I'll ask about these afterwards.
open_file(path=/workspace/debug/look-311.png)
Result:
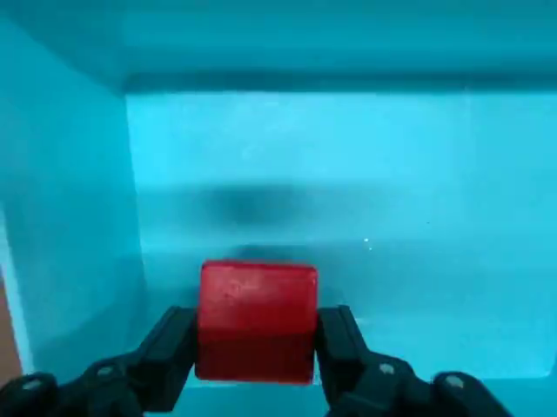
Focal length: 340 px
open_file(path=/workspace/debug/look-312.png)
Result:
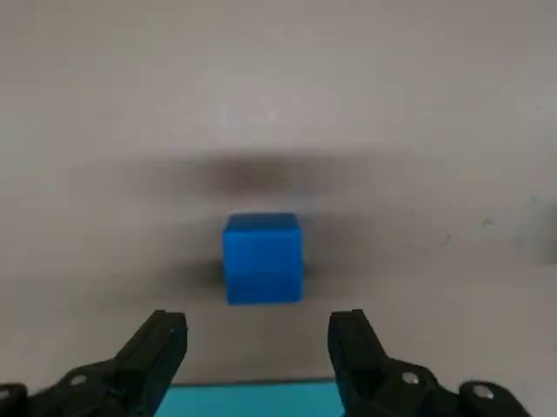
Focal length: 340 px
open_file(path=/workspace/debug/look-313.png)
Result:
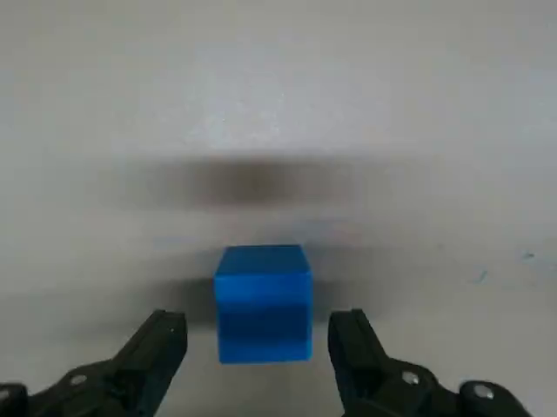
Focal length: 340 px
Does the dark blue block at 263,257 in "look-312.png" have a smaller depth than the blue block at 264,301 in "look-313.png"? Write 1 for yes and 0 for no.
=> 0
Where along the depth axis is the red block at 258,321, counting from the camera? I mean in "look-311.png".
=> Around 4.9 inches.
